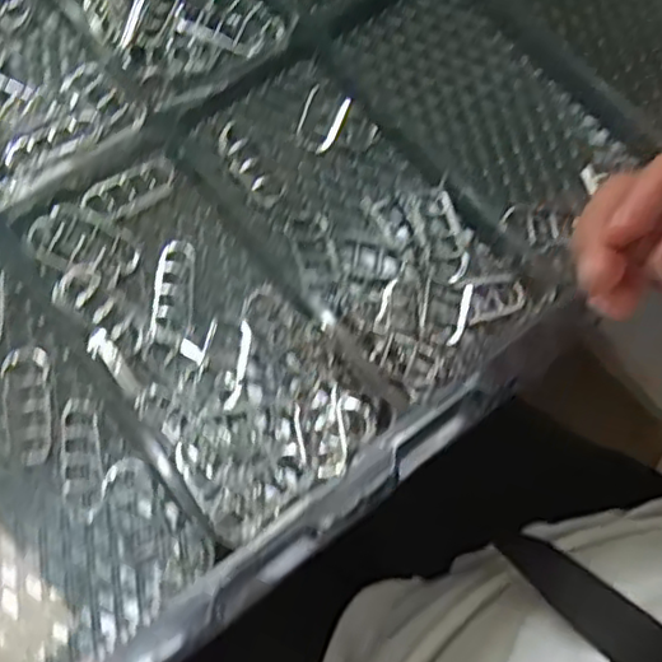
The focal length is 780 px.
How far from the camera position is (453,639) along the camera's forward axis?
43.1cm

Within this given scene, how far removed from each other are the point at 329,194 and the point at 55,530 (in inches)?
8.69

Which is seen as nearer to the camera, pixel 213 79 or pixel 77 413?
pixel 77 413

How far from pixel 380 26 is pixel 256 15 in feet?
0.246

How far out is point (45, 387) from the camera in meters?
0.362

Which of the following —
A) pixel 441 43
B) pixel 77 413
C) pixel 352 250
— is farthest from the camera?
pixel 441 43

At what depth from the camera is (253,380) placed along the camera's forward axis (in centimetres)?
38.1

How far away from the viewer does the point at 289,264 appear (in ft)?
1.332

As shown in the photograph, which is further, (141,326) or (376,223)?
(376,223)

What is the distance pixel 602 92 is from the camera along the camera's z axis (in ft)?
1.534

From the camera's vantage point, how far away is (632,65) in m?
0.478

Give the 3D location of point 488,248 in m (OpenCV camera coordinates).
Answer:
(0.079, -0.044, 0.426)

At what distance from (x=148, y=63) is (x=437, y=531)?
0.313 metres

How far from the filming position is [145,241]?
39.9 cm

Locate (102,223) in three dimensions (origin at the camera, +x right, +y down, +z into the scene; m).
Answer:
(-0.118, -0.055, 0.386)

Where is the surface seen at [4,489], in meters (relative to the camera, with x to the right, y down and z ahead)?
(-0.153, 0.074, 0.352)

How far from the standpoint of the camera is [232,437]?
365 mm

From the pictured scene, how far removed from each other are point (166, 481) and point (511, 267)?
0.676ft

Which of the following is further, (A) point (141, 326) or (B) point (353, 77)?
(B) point (353, 77)

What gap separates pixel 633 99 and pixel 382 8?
151 millimetres

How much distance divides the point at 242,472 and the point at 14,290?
0.145 meters

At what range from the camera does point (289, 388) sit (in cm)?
38.1

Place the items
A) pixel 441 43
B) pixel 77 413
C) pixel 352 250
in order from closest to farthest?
pixel 77 413 → pixel 352 250 → pixel 441 43
